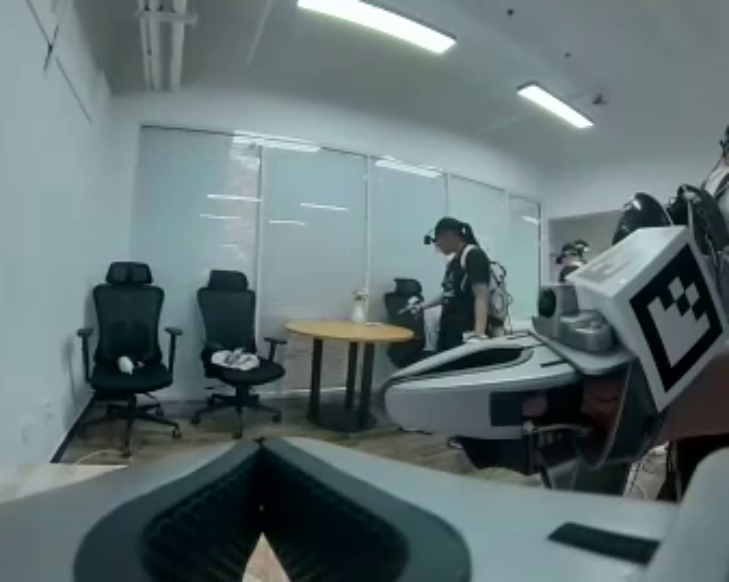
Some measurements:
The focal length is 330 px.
Estimate the camera's range to pixel x=513, y=107.
a) 1.9 m b) 3.9 m
b)

How far is pixel x=468, y=141 located from pixel x=425, y=72?
a) 1.0 m b) 0.5 m c) 2.1 m
a)

Who's closer to the camera, pixel x=425, y=72 or pixel x=83, y=53?
a) pixel x=425, y=72 b) pixel x=83, y=53
b)

Say which is more distant from the camera: pixel x=217, y=425 or pixel x=468, y=141.
a) pixel x=217, y=425 b) pixel x=468, y=141
b)

I'm wondering how far pixel x=418, y=44 is from pixel x=83, y=53.
a) 1.3 m b) 2.3 m
b)

Estimate, in the real 3D scene, the distance from pixel x=258, y=371 to pixel x=513, y=107.
a) 13.6 m b) 4.3 m c) 24.3 m d) 7.7 m
b)

